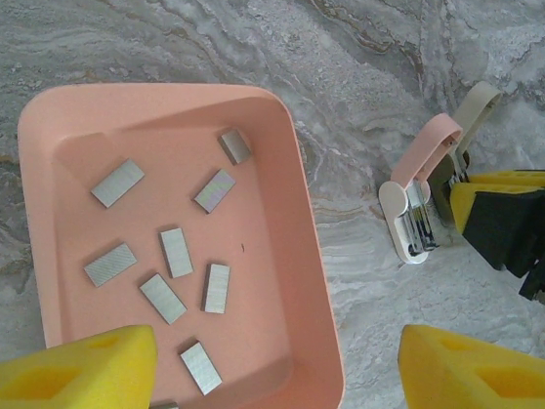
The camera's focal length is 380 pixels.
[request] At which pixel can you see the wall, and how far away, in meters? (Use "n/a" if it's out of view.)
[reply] n/a
[request] Where along the depth axis is the pink stapler, counting from the camera? Report lengths in meters. Leave out the unit. (Use "n/a" if it's out of view.)
[reply] 0.279
[request] tan stapler visible?
[reply] Yes
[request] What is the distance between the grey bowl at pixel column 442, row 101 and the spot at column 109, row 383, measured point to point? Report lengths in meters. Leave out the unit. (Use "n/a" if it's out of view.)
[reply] n/a
